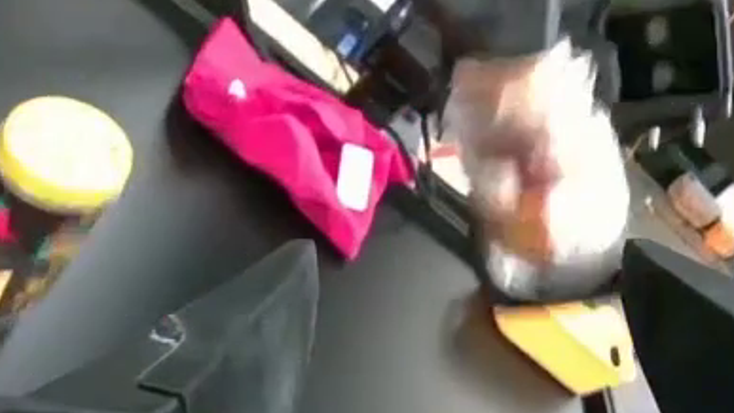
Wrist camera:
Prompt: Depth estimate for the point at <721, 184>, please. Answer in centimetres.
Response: roughly 505.9 centimetres

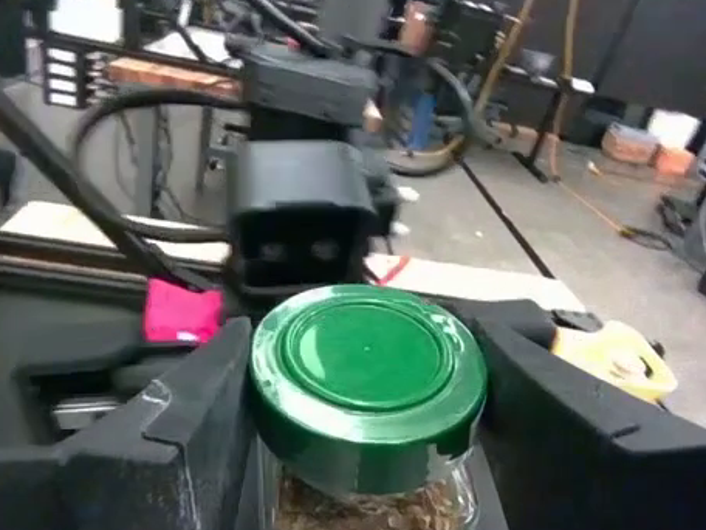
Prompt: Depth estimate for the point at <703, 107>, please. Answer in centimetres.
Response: roughly 450.6 centimetres

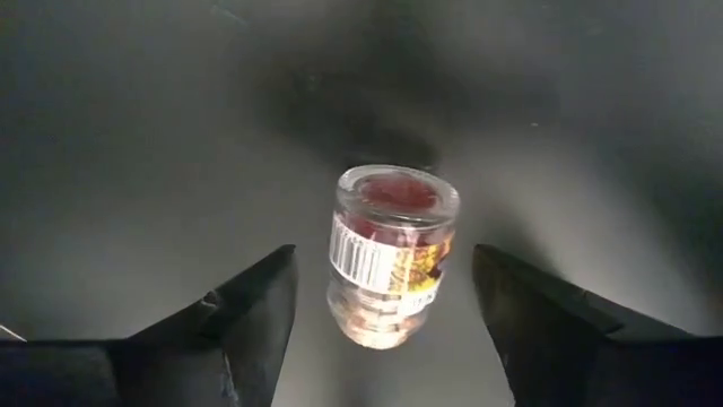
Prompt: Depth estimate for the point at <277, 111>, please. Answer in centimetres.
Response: roughly 13.9 centimetres

